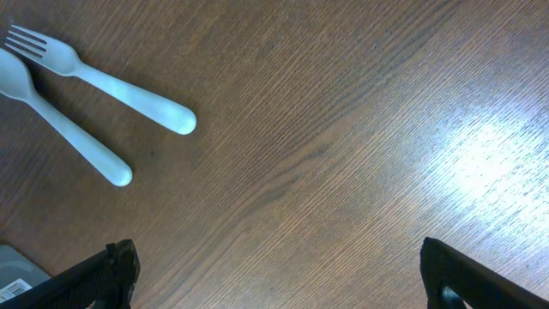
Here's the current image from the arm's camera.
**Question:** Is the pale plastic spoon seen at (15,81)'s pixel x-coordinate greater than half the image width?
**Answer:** no

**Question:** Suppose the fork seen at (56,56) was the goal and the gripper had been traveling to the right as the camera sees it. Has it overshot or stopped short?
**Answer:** overshot

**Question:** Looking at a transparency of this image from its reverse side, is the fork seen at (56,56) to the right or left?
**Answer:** right

